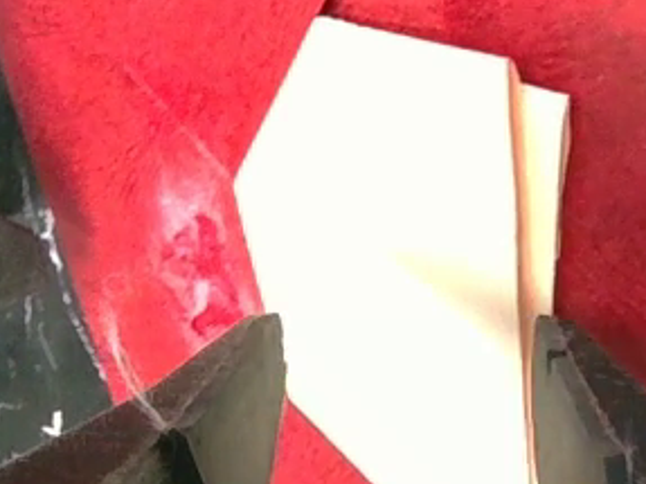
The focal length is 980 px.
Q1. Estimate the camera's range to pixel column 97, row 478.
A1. 87mm.

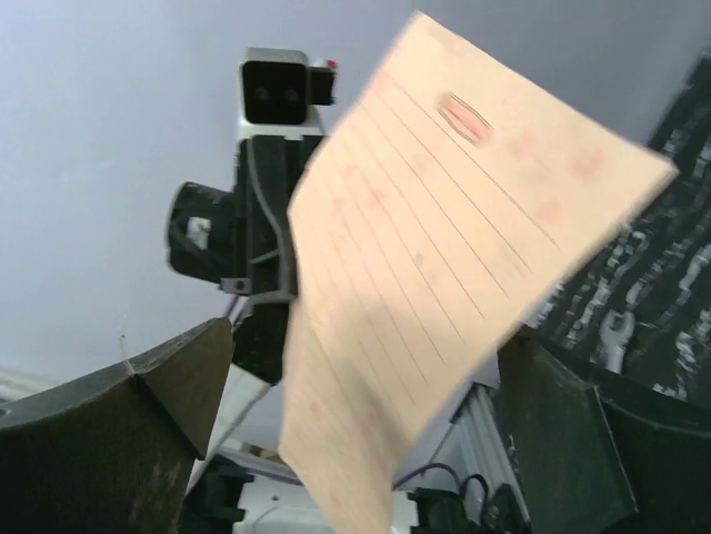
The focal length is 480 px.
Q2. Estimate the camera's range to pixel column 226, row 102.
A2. 660mm.

